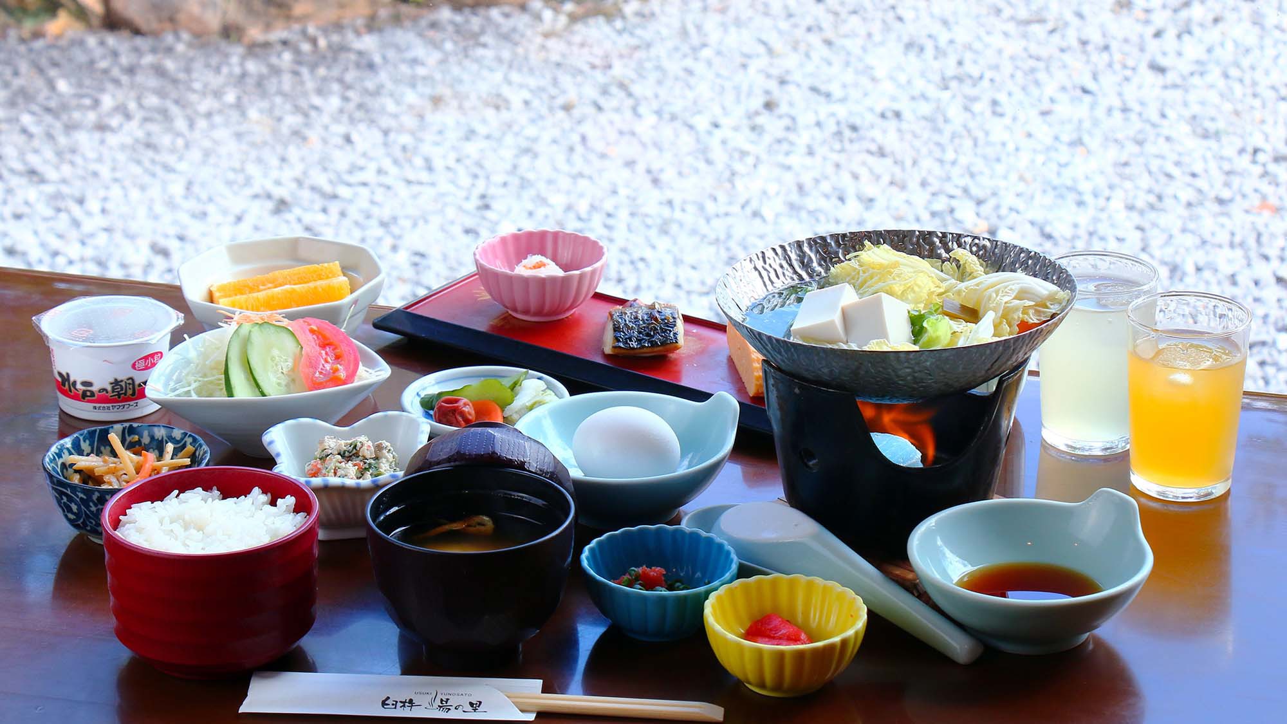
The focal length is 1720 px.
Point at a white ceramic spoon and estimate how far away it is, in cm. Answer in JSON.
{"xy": [836, 564], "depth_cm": 92.9}
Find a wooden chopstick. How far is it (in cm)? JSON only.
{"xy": [615, 707], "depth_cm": 85.0}
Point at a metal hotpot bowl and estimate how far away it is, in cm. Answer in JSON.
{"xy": [885, 363], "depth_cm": 89.6}
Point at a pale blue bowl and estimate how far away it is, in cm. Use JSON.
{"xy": [1033, 540], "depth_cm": 94.1}
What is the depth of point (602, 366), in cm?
120.9
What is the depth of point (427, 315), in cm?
129.8
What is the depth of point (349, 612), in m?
0.929
